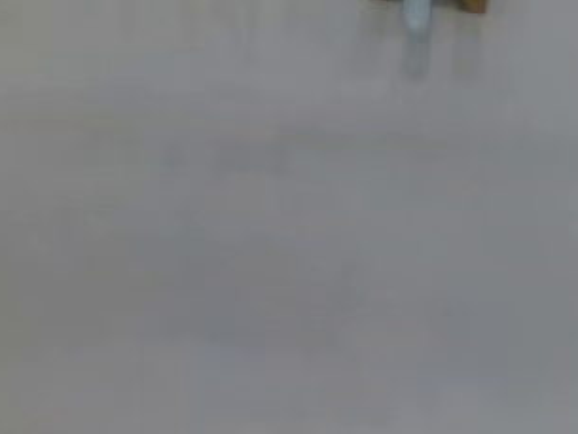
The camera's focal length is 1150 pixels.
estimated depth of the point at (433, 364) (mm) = 489
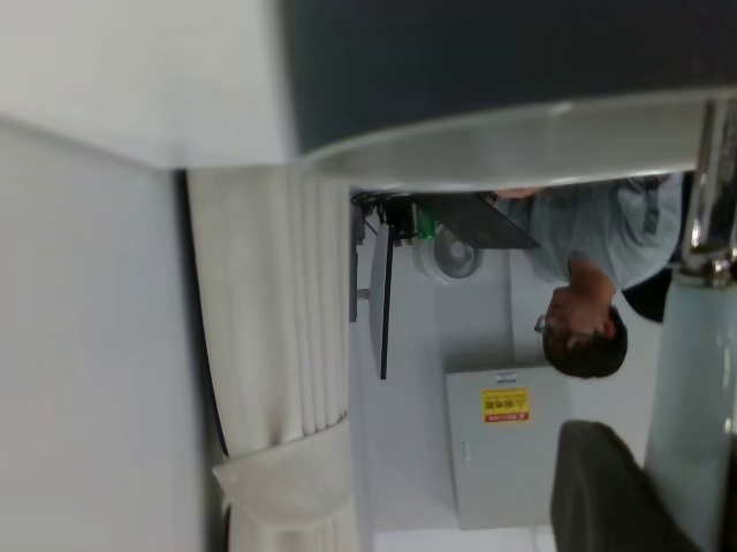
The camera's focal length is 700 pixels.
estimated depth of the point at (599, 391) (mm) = 3338
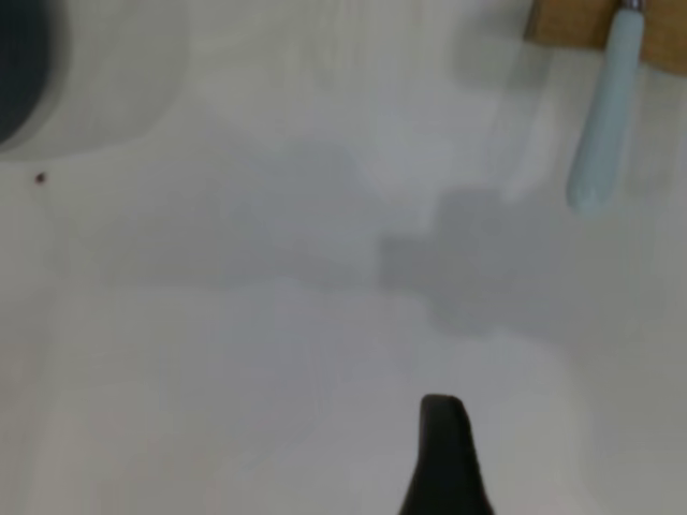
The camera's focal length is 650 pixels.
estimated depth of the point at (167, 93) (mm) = 273
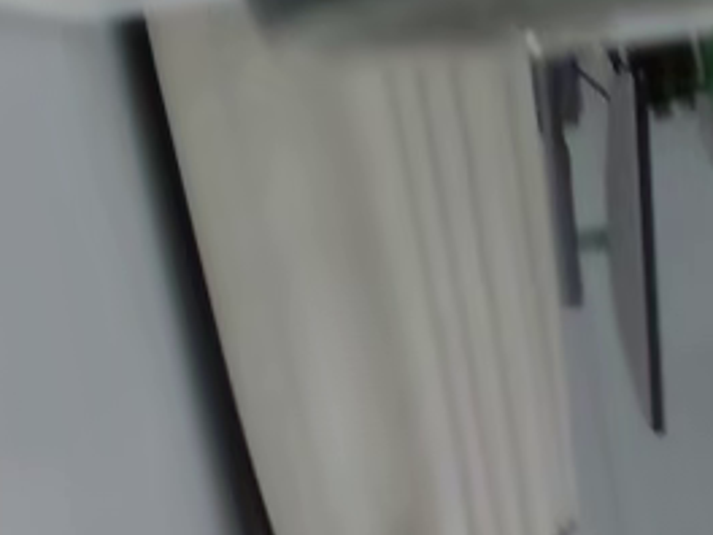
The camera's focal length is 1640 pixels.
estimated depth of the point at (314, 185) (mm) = 801
